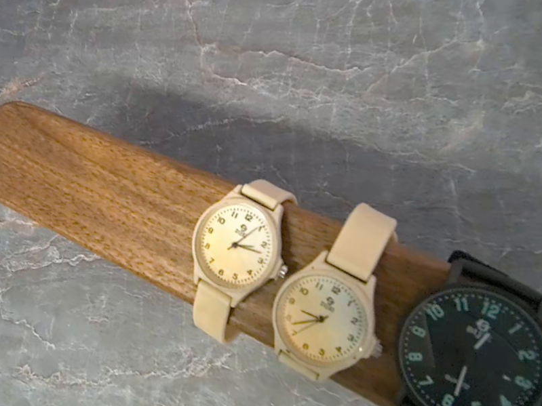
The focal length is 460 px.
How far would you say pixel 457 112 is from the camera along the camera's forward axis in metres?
0.263

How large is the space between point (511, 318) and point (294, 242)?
0.210 ft

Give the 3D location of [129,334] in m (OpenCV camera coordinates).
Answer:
(-0.082, 0.071, 0.250)

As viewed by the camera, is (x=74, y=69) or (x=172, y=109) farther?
(x=74, y=69)

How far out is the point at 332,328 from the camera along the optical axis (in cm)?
15.5

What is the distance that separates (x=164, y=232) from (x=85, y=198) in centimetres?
4.2

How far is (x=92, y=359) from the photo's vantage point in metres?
0.248

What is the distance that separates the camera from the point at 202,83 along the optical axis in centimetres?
29.2

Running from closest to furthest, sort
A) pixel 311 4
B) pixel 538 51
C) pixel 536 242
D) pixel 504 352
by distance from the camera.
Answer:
pixel 504 352
pixel 536 242
pixel 538 51
pixel 311 4

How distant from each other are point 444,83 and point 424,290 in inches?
5.74

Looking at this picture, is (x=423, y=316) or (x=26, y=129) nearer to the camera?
(x=423, y=316)

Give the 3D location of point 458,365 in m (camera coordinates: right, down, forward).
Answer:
(0.052, 0.044, 0.147)

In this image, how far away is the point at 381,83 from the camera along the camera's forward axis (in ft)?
0.899

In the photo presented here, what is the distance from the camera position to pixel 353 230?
16.2 centimetres

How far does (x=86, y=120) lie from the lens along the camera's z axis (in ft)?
0.978

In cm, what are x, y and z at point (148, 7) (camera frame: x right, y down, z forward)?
(-8.8, -12.9, 31.7)

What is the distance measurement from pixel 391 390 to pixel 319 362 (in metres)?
0.023

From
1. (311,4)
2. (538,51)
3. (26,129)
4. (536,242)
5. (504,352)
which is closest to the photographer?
(504,352)

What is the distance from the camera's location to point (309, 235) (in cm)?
16.6

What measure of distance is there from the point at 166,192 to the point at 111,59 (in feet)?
0.571

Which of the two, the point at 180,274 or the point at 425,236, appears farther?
the point at 425,236

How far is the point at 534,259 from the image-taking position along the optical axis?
0.782ft

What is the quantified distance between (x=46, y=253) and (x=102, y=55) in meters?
0.138
